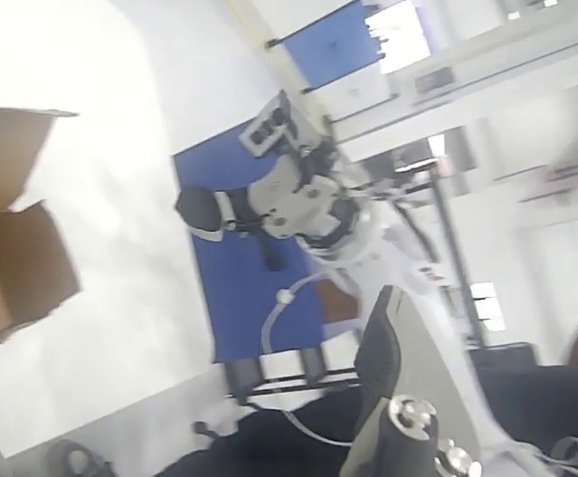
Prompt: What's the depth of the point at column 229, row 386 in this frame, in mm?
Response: About 2122 mm.

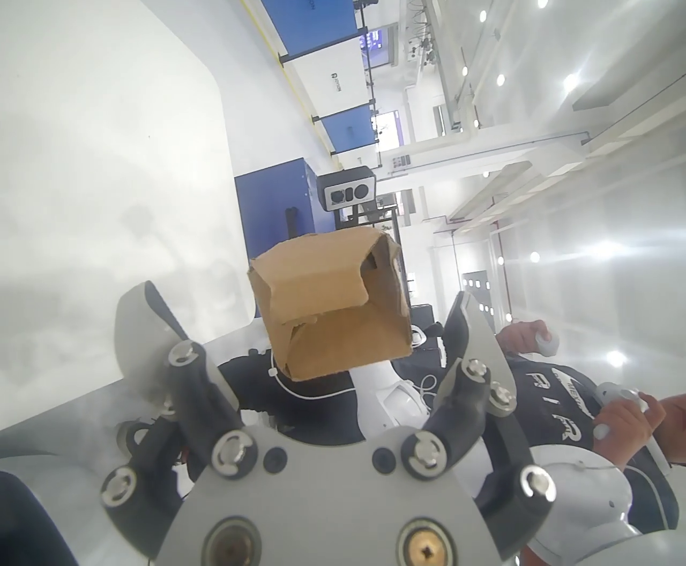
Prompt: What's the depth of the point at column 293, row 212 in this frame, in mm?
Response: About 666 mm.

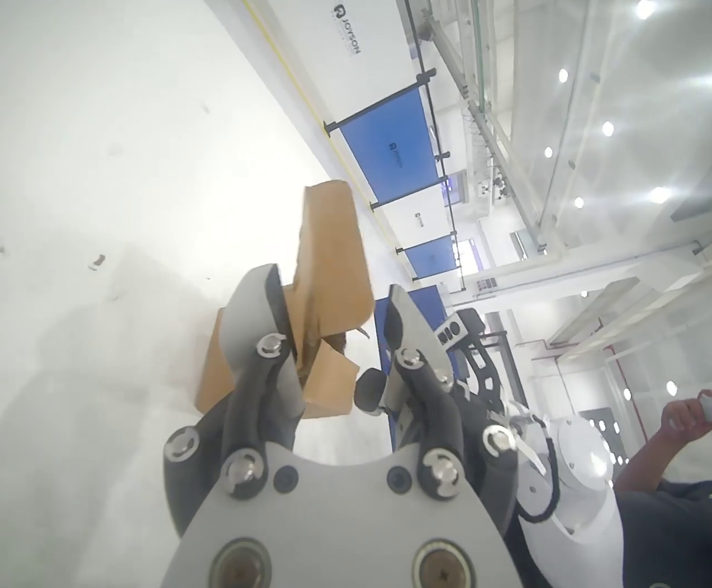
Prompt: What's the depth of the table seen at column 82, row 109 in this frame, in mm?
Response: About 152 mm.

